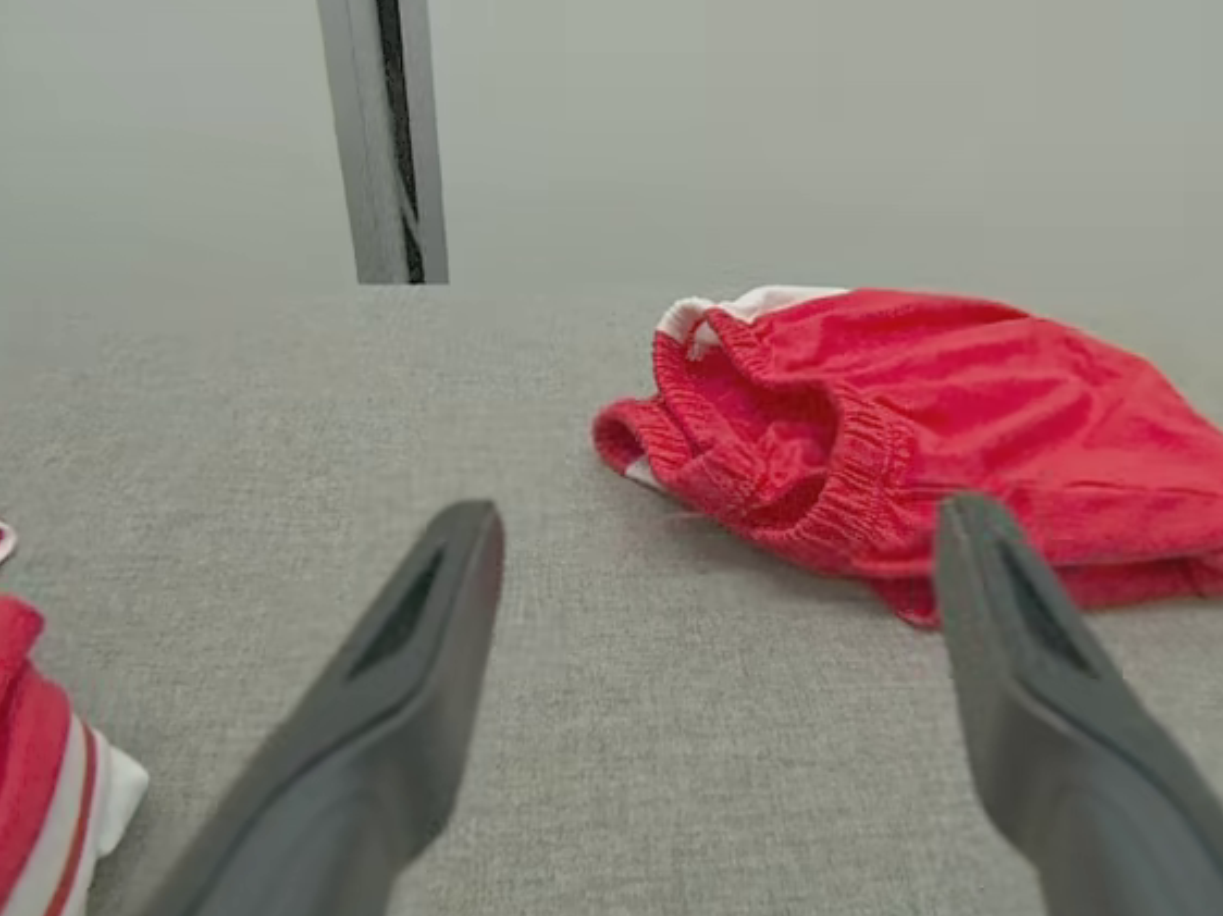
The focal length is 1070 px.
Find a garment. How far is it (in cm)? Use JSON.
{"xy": [854, 399], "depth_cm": 28.2}
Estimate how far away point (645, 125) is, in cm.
60.9
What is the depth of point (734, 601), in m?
0.28
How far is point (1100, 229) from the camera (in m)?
0.69
